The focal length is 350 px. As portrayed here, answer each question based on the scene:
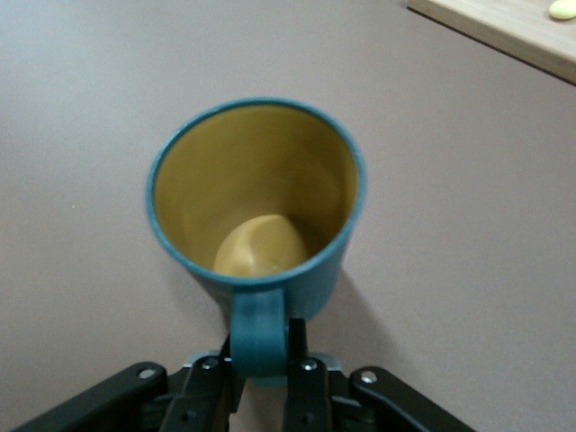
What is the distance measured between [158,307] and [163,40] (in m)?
0.320

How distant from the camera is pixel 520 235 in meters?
0.202

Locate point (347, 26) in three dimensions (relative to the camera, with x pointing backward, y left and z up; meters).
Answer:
(-0.348, -0.057, 0.194)

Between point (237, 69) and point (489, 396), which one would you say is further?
point (237, 69)

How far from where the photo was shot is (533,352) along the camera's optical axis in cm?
16.9

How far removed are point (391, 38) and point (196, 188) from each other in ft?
0.862

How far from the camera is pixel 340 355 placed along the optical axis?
0.184 metres

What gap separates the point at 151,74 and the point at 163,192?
27.9 centimetres

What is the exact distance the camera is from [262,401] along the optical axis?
0.178 metres

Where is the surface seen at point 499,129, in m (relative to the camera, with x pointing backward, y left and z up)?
(-0.246, -0.148, 0.064)

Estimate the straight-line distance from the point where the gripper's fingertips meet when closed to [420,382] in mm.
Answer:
77

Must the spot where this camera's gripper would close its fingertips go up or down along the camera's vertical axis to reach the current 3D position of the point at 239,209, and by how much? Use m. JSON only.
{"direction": "up", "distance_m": 0.068}

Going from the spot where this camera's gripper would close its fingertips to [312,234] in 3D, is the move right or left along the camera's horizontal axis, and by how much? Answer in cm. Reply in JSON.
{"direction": "right", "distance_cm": 2.3}

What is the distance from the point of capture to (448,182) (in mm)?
229

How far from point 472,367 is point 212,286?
0.444 feet

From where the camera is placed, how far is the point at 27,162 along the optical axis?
31.6cm

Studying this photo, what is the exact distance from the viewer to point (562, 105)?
247mm

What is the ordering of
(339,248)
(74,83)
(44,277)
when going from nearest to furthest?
(339,248)
(44,277)
(74,83)

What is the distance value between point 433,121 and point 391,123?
0.031 m

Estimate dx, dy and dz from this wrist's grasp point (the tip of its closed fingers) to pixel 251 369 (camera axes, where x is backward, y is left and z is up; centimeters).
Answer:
(5.0, 0.3, 1.3)

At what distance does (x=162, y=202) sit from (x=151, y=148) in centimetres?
18.1

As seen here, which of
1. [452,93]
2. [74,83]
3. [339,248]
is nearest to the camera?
[339,248]

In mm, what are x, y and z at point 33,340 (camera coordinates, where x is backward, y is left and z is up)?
(-218, 162, -76)

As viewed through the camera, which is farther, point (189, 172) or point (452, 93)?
point (452, 93)

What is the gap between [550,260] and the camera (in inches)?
7.52

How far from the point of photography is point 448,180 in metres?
0.230

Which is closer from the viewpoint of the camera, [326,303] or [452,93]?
[326,303]
